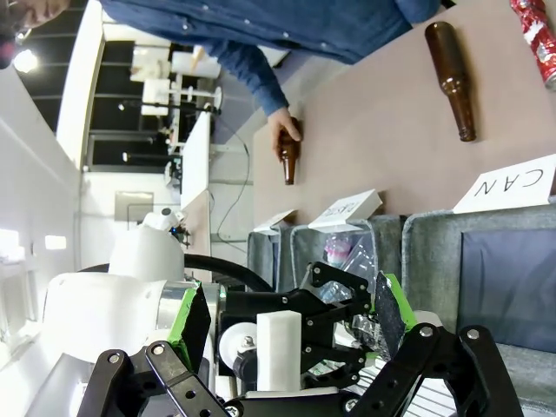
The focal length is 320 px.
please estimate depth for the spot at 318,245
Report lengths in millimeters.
712
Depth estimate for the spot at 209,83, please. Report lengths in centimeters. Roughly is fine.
401
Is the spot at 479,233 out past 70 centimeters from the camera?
Nope.
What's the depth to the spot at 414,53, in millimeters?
499
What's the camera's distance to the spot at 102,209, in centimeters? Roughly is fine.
403
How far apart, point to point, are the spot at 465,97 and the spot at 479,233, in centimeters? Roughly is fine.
20
